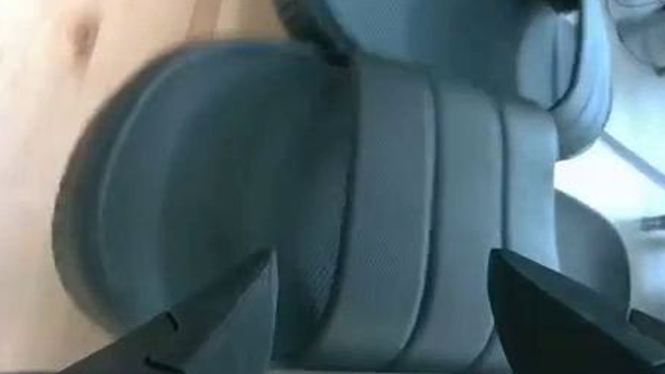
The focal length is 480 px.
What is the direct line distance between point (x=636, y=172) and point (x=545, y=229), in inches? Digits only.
117.3
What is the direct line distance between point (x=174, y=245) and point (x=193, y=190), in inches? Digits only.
0.6
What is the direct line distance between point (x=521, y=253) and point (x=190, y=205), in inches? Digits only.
3.9
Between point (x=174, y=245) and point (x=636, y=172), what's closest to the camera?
point (x=174, y=245)
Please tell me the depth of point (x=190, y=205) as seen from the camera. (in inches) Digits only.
5.1
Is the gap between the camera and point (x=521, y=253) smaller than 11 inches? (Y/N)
Y
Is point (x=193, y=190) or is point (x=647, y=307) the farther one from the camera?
point (x=647, y=307)
